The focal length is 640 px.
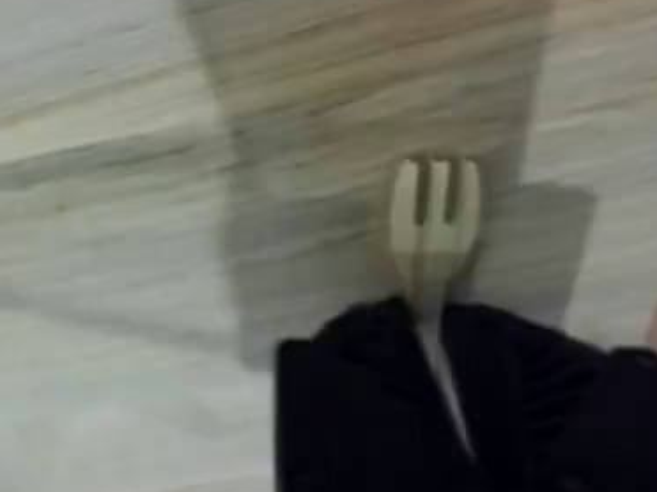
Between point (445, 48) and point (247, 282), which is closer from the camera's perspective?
point (445, 48)

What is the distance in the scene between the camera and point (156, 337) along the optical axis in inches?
8.12

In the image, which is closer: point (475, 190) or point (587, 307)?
point (475, 190)

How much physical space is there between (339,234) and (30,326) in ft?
0.34

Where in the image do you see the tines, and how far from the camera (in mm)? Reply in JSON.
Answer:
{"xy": [434, 215], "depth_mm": 191}

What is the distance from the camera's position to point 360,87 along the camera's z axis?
0.572ft

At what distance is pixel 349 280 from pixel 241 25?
0.08 m

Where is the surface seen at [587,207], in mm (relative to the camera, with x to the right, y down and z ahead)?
(76, -11, 198)

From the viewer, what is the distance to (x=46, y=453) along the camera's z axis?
226 mm

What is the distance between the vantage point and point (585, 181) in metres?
0.19

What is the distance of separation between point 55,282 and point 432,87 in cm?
12.5

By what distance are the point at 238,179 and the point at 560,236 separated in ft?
0.32

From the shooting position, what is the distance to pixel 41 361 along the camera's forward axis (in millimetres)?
207

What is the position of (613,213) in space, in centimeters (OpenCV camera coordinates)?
(8.4, -1.0, 20.0)

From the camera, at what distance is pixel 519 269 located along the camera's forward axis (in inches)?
8.13

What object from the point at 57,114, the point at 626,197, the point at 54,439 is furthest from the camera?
the point at 54,439

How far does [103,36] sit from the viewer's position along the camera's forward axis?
16.1cm

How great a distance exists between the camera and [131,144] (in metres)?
0.17
